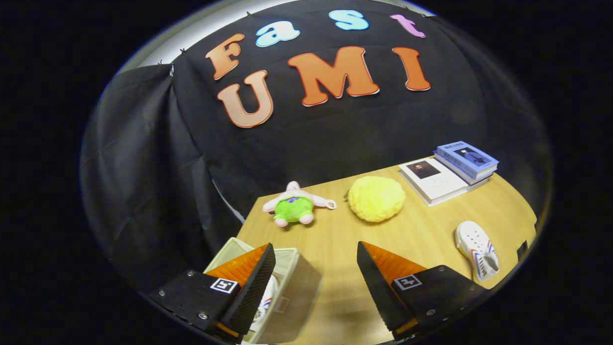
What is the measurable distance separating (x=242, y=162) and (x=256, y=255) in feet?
2.666

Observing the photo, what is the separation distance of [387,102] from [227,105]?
2.565 feet

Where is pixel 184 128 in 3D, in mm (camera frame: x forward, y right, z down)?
(733, -726, -307)

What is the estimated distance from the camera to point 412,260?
0.260m

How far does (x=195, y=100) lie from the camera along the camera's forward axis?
27.39 inches

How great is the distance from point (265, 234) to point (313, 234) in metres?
0.185

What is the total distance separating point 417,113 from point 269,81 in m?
0.710

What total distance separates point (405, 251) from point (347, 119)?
621mm

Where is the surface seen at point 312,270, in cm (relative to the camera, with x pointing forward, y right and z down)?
(27.4, 0.9, 22.7)

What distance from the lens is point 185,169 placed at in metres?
0.740

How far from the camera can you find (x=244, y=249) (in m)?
0.331

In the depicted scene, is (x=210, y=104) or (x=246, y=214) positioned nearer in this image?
(x=210, y=104)

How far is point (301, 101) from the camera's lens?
65.9 centimetres

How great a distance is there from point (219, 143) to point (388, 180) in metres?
0.845

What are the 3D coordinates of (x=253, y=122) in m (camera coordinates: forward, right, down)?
(0.740, -0.261, -0.282)

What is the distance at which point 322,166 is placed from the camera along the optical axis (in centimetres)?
79.6

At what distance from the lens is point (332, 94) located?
62.4 centimetres

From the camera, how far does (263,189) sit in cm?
92.0

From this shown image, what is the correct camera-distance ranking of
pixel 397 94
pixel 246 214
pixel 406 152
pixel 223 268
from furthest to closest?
pixel 246 214, pixel 406 152, pixel 397 94, pixel 223 268

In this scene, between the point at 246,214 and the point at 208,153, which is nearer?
the point at 208,153

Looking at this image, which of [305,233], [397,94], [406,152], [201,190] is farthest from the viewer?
[201,190]

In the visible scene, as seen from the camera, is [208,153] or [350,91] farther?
[208,153]

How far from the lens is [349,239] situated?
1.308ft
